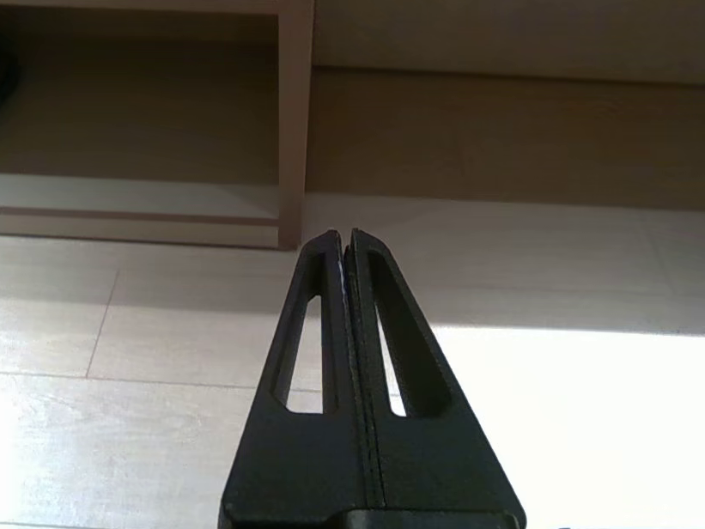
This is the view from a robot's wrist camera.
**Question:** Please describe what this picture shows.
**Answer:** A black two-fingered gripper with elongated slots points over a pale floor partly lit by bright light, towards a brownish piece of furniture with an open compartment.

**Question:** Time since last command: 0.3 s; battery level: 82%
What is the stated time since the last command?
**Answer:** 0.3 s

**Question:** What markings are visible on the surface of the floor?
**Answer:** The floor is marked by thin, dark seam lines that divide it into panels.

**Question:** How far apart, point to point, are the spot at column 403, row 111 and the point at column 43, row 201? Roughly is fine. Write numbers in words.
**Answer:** seventy-one centimetres

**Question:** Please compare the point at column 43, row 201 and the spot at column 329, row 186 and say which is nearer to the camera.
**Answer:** the point at column 43, row 201

